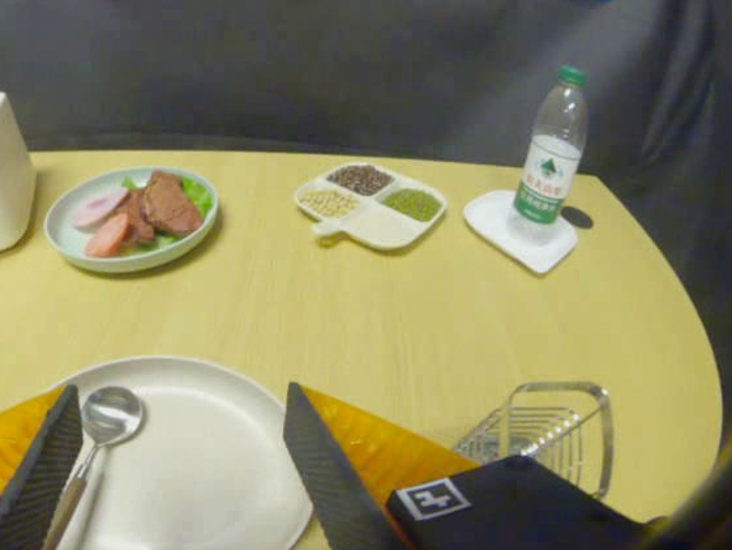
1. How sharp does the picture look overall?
Slightly soft and grainy
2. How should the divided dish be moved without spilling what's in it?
Keep it level and lift it slowly so the contents don't tip out.
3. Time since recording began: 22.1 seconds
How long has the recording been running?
The recording has been running for 22.1 seconds.
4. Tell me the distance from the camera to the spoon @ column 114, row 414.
approximately 249 millimeters
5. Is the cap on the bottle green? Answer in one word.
Yes
